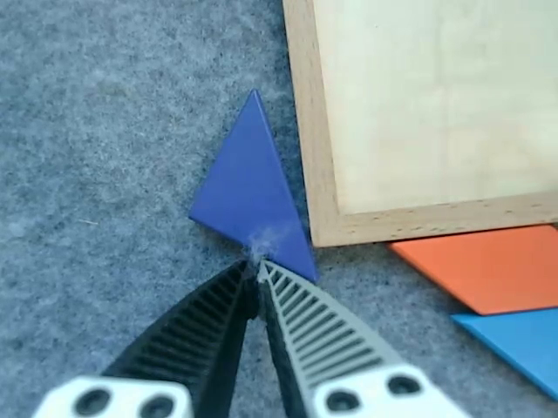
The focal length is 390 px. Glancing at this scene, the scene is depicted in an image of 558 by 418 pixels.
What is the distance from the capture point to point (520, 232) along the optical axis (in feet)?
0.373

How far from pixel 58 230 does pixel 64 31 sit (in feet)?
0.229

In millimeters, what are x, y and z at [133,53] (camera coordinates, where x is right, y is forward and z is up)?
(-50, 136, 54)

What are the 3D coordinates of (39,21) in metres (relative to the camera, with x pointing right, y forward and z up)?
(-0.085, 0.140, 0.067)

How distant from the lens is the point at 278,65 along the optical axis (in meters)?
0.133

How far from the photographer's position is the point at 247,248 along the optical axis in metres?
0.122

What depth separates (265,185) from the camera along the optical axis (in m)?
0.122

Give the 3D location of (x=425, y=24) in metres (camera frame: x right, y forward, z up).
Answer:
(0.048, 0.128, 0.060)

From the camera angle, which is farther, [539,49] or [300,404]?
[539,49]

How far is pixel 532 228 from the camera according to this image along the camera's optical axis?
11.3 cm

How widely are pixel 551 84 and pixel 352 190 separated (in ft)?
0.233

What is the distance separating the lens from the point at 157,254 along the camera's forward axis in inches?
5.16

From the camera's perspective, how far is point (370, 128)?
0.124 metres

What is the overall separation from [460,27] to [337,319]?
0.334 feet

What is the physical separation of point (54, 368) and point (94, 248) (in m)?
0.041

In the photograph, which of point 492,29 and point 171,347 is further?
point 492,29

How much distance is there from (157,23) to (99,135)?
0.142 ft

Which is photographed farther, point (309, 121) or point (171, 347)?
point (309, 121)

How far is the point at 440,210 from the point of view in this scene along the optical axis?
0.119 metres

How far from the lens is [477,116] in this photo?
12.5 cm

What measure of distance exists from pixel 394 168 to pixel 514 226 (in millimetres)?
39
